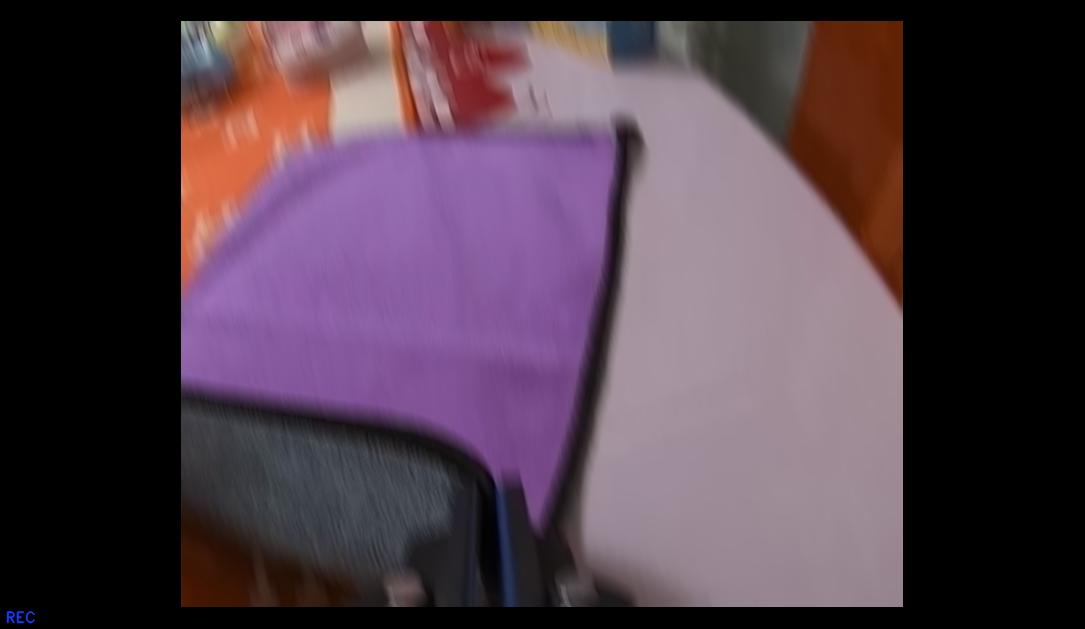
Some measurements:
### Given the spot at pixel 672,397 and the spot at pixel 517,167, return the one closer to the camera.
the spot at pixel 672,397

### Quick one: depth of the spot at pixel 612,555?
18.1 centimetres

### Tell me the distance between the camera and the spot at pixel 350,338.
24.5 centimetres

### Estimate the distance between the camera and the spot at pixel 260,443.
13.8 centimetres

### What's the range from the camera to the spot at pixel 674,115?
35.1 centimetres

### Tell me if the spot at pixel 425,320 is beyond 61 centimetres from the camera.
nope

